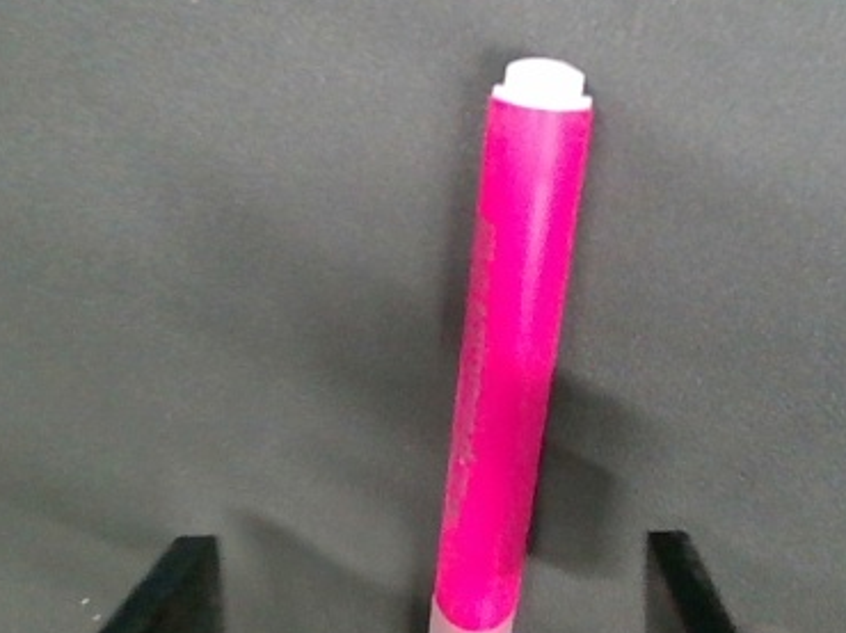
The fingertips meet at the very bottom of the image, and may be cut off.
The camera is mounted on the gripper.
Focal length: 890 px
(1) Give me the fingertip distance to the pink marker at (520, 375).
(1) 0.6 inches (2) 2.2 inches (3) 1.2 inches (4) 4.1 inches
Solution: 2
